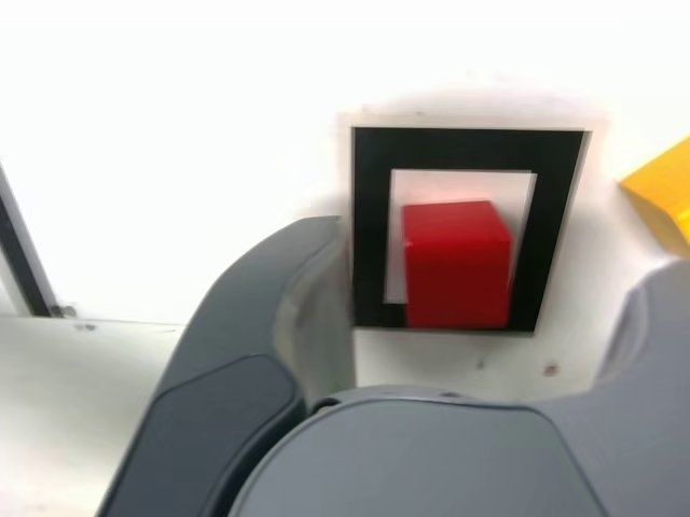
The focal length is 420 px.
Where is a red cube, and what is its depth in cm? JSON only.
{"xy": [456, 241], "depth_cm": 16.1}
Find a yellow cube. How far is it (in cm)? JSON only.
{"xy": [658, 189], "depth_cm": 16.5}
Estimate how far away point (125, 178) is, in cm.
20.1
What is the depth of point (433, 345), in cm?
23.4
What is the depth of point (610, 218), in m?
0.192
